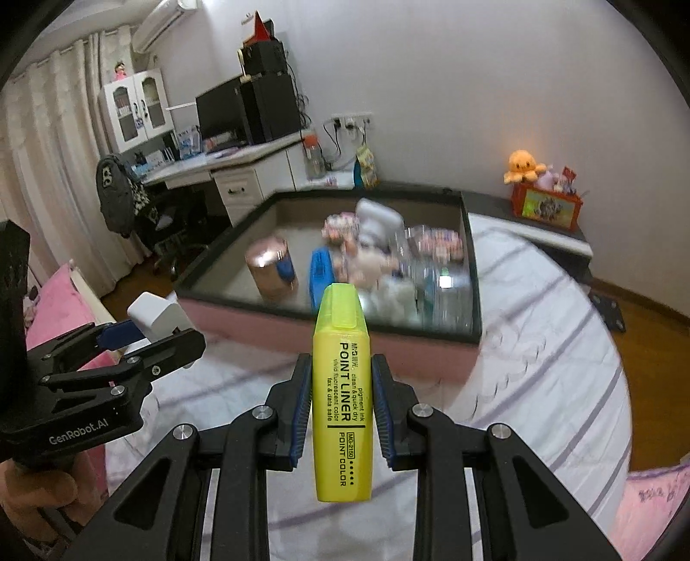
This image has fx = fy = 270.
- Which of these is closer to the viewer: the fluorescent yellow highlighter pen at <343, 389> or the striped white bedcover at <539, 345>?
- the fluorescent yellow highlighter pen
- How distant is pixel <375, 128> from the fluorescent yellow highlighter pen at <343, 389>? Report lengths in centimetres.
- ~140.9 centimetres
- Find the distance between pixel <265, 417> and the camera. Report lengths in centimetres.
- ~7.4 centimetres
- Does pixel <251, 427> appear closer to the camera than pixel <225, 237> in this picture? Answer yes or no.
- yes
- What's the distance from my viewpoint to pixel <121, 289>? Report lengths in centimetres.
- ~174.7 centimetres
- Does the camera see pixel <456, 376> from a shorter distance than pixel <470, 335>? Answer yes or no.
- no
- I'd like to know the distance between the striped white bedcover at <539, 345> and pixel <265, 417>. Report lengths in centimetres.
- ~23.0 centimetres
